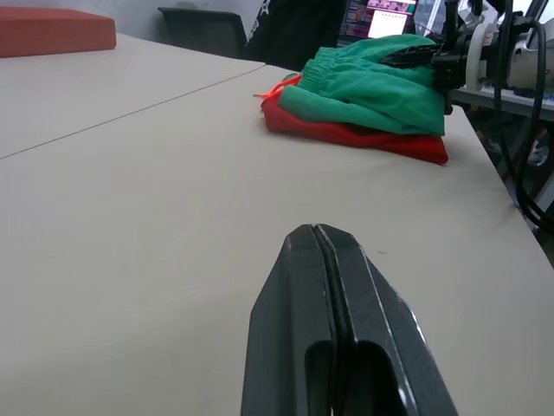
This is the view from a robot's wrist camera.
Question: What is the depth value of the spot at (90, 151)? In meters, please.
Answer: ~0.26 m

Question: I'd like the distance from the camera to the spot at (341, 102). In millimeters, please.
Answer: ~367 mm

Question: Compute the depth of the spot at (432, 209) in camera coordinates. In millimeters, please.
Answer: ~274 mm

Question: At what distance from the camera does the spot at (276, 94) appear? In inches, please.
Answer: ~15 in

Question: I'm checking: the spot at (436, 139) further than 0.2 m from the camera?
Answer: Yes

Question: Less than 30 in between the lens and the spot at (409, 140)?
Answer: Yes

